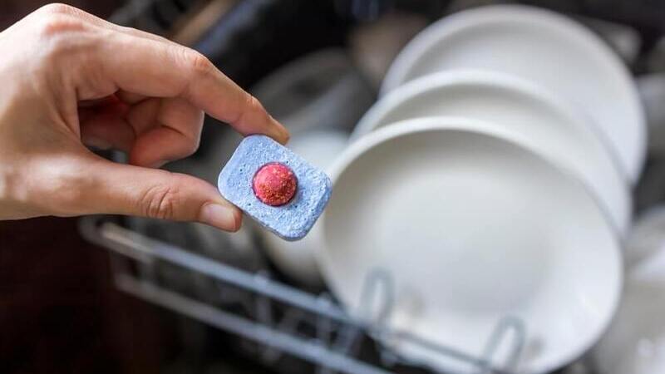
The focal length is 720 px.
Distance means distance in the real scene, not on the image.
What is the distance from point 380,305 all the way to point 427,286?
0.15 feet

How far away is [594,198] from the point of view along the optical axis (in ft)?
1.85

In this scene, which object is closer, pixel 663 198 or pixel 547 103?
pixel 547 103

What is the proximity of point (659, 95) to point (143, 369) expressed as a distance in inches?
27.3

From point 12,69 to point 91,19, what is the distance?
0.16 ft

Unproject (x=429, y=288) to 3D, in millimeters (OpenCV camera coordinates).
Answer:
(88, 92, 650)

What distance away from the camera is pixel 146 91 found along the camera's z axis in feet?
1.32

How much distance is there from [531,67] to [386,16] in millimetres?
185

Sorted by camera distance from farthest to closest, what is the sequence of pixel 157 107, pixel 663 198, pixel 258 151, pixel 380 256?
1. pixel 663 198
2. pixel 380 256
3. pixel 157 107
4. pixel 258 151

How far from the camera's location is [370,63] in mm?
819

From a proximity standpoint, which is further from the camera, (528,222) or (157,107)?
(528,222)

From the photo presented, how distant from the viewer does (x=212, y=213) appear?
0.39 meters

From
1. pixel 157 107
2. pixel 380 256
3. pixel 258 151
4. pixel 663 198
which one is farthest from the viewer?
pixel 663 198

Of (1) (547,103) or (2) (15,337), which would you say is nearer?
(1) (547,103)

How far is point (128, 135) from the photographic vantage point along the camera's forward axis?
46 centimetres

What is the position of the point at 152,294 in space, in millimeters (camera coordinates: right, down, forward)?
(-174, 104, 694)

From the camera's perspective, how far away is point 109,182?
39cm

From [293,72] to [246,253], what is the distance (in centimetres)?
22

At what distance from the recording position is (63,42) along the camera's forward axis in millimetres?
377

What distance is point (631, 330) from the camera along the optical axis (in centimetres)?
64

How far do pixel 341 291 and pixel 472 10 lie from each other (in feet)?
1.08

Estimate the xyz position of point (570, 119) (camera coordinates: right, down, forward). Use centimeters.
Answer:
(21, -6, 63)

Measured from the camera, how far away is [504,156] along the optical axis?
589mm
